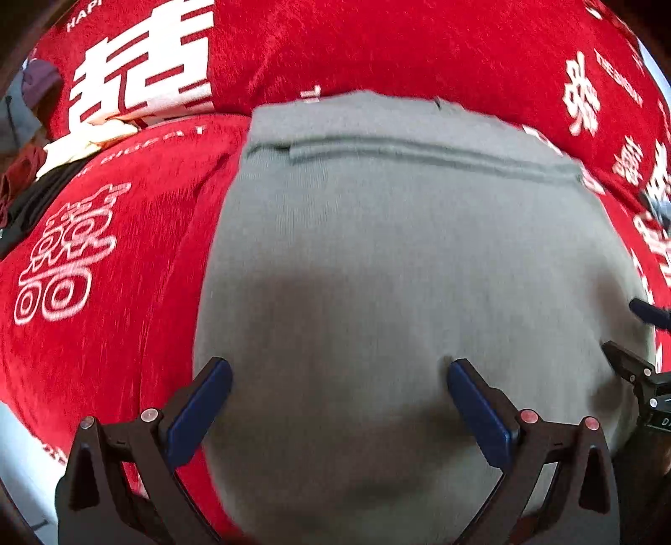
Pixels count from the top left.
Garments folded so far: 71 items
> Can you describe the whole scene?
A grey piece of clothing is spread over a plush red blanket decorated with white characters and lettering. Dark gripper jaws with blue pads reach in from the bottom and right edges. More clothes are bunched up at the left side.
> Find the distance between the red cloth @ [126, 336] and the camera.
13.1 centimeters.
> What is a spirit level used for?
It is used to check whether a surface is perfectly horizontal or vertical.
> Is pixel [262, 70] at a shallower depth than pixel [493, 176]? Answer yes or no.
No.
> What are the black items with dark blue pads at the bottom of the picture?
Robot gripper fingers
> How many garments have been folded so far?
71 items
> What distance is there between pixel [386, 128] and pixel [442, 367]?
20.1 centimeters.
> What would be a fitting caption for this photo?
Robot grippers reach toward a grey garment laid out on a red blanket with white characters.
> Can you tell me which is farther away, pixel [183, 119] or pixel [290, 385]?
Pixel [183, 119].
